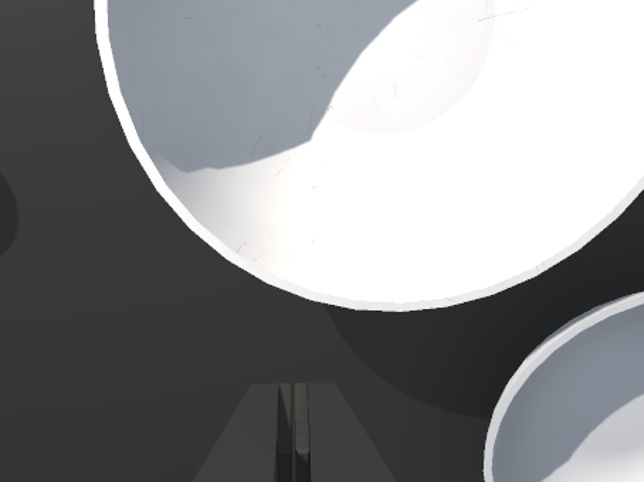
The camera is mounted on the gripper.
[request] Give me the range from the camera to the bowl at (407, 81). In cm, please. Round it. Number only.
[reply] 19
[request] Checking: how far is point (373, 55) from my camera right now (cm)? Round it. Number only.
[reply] 18
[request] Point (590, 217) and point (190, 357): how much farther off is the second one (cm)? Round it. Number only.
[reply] 6
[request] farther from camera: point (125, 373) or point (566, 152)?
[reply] point (125, 373)
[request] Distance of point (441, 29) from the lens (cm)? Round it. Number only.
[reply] 18
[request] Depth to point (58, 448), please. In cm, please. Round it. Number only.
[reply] 24
